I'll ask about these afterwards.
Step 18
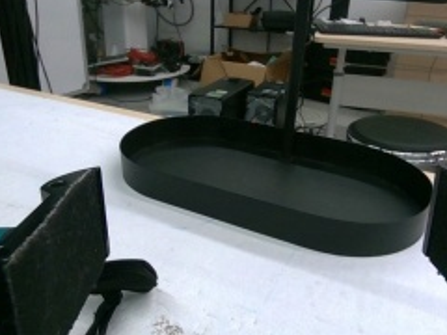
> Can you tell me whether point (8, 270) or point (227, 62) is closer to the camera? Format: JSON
{"result": "point (8, 270)"}
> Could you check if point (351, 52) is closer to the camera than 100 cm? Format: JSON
{"result": false}
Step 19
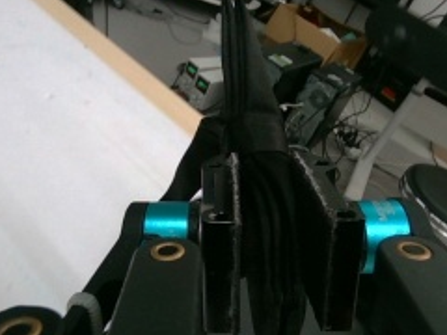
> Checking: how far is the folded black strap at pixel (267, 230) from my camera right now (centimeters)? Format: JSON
{"result_cm": 9.0}
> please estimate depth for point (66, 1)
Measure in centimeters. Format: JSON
{"result_cm": 132.4}
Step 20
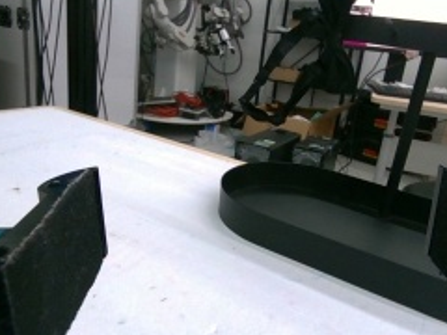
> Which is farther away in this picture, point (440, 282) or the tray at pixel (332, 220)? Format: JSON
{"result": "tray at pixel (332, 220)"}
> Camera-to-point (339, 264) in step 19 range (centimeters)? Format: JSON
{"result_cm": 7.4}
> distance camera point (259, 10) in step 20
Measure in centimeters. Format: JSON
{"result_cm": 337.3}
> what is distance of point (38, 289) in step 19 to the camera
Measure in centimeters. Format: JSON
{"result_cm": 23.2}
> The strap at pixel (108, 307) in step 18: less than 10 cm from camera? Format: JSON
{"result": false}
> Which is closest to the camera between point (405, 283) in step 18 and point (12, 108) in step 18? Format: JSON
{"result": "point (405, 283) in step 18"}
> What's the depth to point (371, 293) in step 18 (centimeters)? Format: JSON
{"result_cm": 26.1}
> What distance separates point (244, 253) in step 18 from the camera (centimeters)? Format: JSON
{"result_cm": 29.5}
